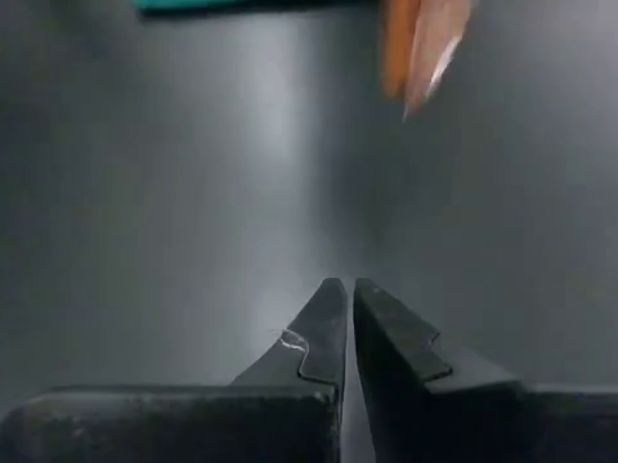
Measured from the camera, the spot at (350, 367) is 21.0 centimetres away.
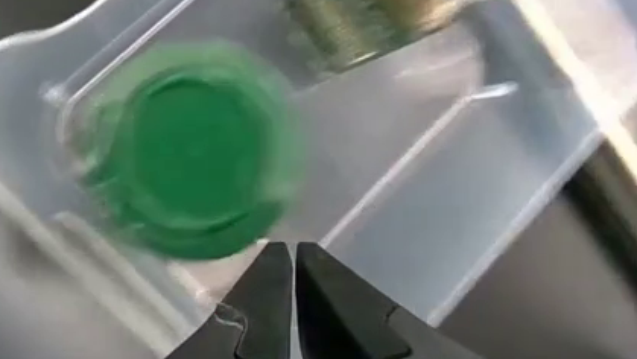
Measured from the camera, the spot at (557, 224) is 27.9 centimetres away.
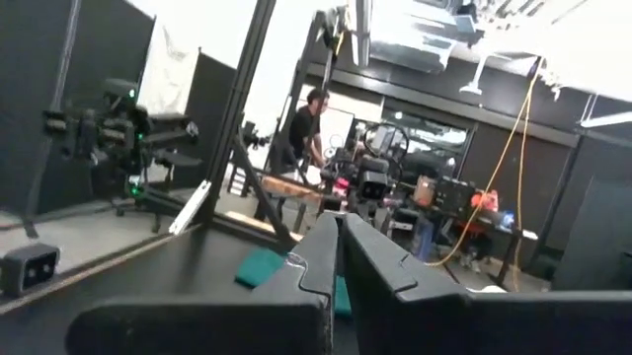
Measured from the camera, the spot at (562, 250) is 391.9 centimetres away.
